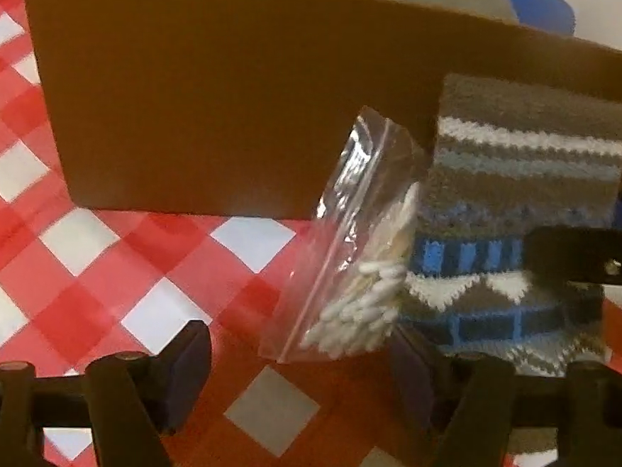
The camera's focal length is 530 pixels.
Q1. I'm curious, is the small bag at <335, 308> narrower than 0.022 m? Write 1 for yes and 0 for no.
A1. 0

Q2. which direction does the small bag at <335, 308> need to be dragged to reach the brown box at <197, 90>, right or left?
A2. Left

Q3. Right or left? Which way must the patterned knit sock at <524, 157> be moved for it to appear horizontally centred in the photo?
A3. Left

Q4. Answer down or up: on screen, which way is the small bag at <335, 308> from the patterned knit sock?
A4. Down

